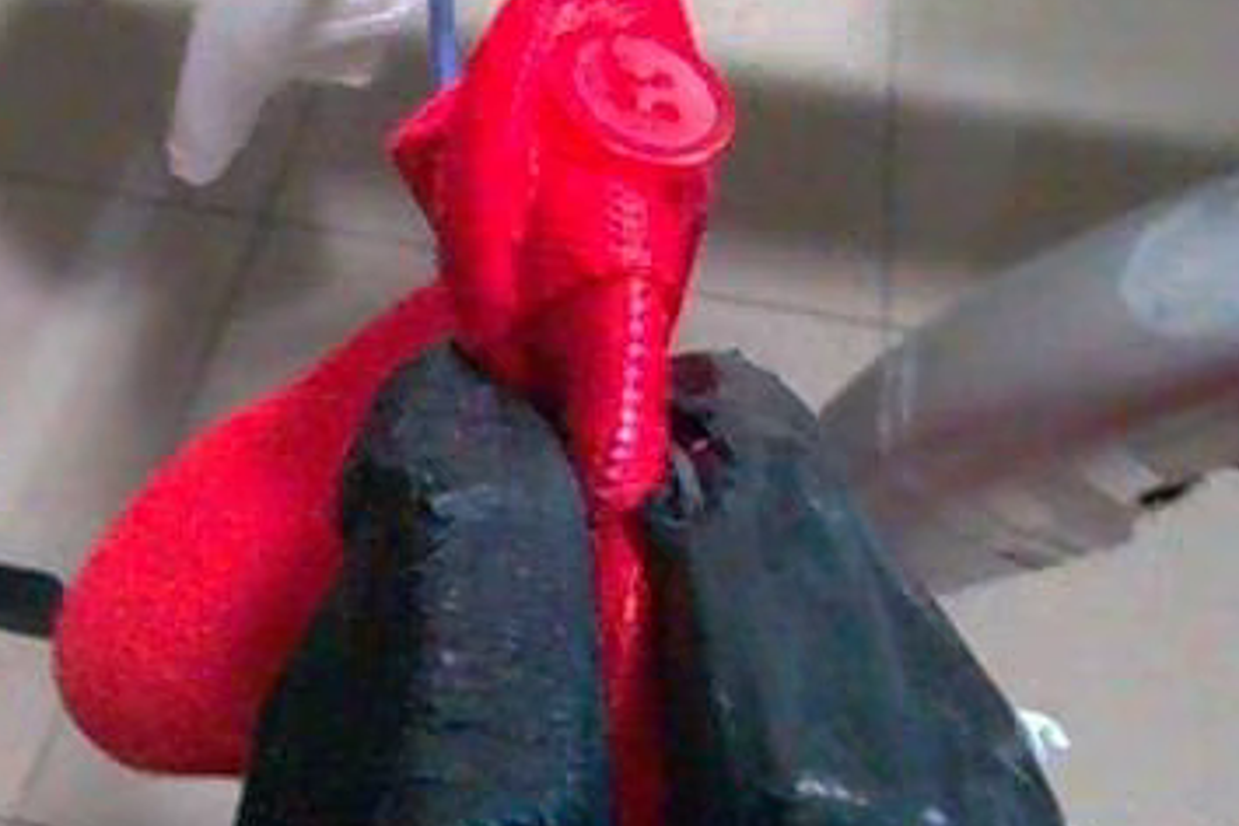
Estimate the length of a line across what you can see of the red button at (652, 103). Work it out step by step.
Physical size ~ 1.1 cm
Endpoints: (565, 60), (725, 140)
Apparent size = sqrt((725 - 565)**2 + (140 - 60)**2) = 179 px
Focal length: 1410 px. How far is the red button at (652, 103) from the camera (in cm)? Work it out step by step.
Depth = focal length * physical size / apparent size = 1410 * 1.1 / 179 = 8.7 cm
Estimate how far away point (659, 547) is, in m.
0.071
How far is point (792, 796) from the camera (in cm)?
5.8
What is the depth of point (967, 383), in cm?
44.5
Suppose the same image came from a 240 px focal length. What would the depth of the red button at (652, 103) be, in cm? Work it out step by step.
Depth = focal length * physical size / apparent size = 240 * 1.1 / 179 = 1.5 cm
